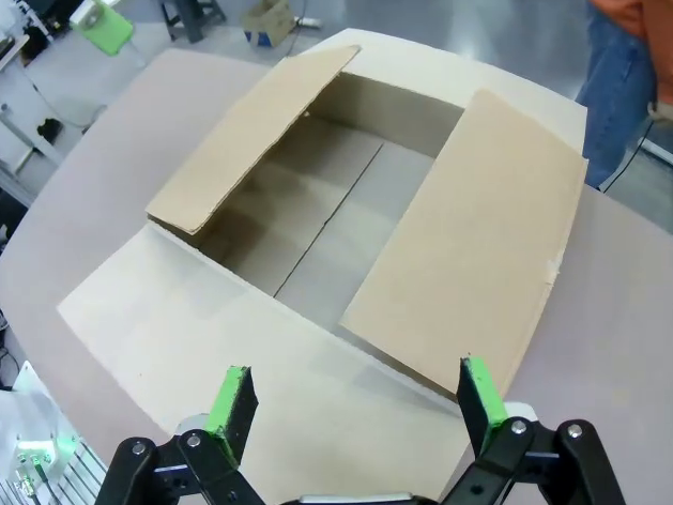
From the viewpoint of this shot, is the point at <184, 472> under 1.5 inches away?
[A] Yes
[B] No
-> B
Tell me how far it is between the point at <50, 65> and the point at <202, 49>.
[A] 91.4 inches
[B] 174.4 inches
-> A
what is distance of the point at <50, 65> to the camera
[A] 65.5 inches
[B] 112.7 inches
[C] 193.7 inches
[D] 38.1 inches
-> B
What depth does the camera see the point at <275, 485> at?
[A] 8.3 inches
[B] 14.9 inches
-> A
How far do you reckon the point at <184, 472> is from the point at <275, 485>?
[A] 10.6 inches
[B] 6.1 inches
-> B
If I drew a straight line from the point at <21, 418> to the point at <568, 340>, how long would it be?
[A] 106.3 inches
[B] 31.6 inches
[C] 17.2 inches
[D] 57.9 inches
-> B
